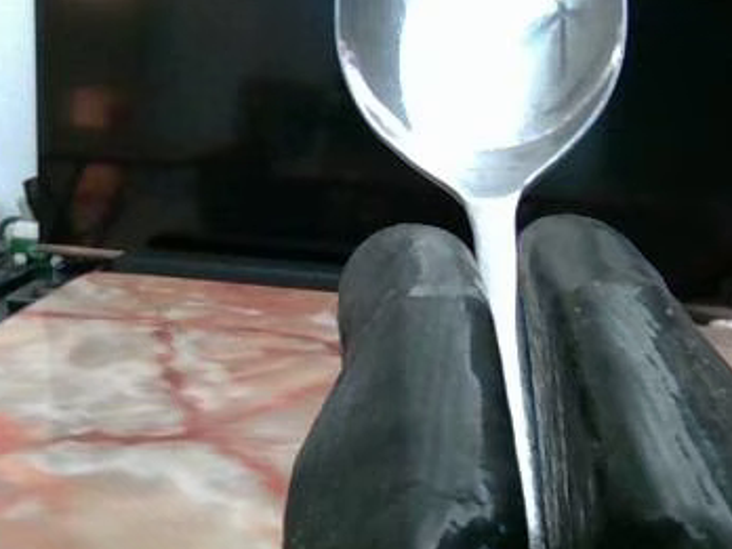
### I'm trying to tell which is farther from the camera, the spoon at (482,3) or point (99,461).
Point (99,461) is more distant.

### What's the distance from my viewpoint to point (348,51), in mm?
Maybe 120 mm.

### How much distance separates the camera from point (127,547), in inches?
15 in or so.

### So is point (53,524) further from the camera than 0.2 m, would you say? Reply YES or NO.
YES

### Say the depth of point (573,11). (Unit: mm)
Roughly 117 mm.

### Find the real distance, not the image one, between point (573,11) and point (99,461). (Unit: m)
0.41 m or so.

